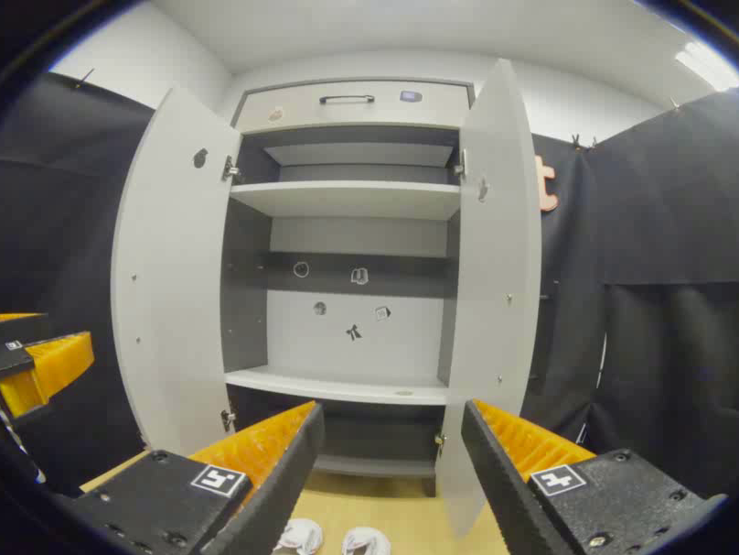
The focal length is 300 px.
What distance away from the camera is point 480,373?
0.348 metres

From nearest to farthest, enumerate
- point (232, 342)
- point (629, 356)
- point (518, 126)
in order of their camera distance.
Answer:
point (518, 126)
point (232, 342)
point (629, 356)

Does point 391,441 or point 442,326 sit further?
point 442,326

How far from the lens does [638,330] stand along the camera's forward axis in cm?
72.7

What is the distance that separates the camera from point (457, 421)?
0.407 metres

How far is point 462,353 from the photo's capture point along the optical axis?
443 millimetres

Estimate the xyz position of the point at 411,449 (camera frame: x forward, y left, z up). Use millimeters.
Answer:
(580, -93, -460)

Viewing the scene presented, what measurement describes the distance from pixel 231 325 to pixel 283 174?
0.536 metres

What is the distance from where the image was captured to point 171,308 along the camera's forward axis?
1.297ft

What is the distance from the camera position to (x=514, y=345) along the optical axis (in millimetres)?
259

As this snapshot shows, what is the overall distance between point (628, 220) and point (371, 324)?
3.517ft

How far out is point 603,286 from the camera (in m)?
0.947

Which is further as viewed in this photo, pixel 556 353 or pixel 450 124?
pixel 556 353

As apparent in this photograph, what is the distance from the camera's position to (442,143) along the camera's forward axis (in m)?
0.617

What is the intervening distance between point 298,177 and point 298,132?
0.264 meters

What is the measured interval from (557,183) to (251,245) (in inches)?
46.80

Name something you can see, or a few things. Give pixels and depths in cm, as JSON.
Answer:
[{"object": "shoe cabinet", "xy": [348, 386], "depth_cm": 58.8}, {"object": "dark handle", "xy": [347, 99], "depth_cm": 53.6}]

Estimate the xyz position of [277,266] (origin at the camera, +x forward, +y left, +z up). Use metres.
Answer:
(0.831, 0.270, 0.040)
